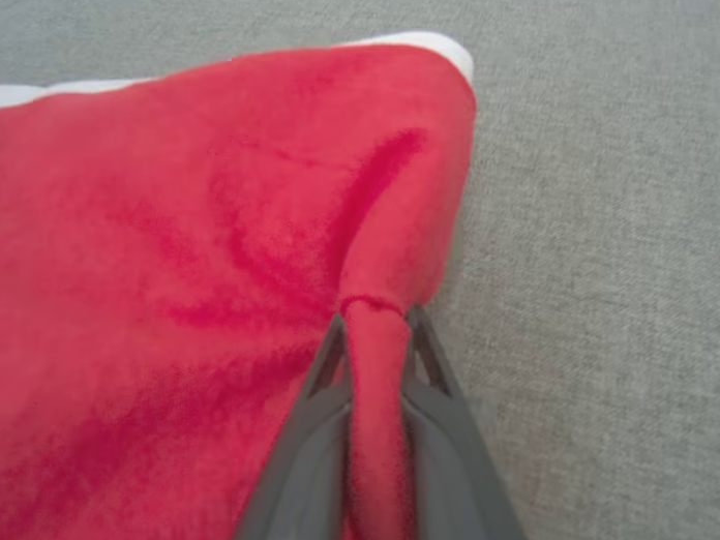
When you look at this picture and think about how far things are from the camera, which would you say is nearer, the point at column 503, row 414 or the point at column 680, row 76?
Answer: That would be the point at column 503, row 414.
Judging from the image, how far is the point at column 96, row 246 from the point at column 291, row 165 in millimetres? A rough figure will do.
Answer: Just about 53 mm.
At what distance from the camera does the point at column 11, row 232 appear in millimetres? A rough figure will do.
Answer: The camera is 139 mm from the point at column 11, row 232.
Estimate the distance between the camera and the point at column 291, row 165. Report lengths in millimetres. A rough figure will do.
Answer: Somewhere near 125 mm.
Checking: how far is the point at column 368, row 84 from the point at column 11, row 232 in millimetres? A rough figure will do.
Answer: Somewhere around 101 mm.
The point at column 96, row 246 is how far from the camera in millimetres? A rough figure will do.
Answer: Somewhere near 132 mm.
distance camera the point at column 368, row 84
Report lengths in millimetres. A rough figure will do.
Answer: Maybe 123 mm.
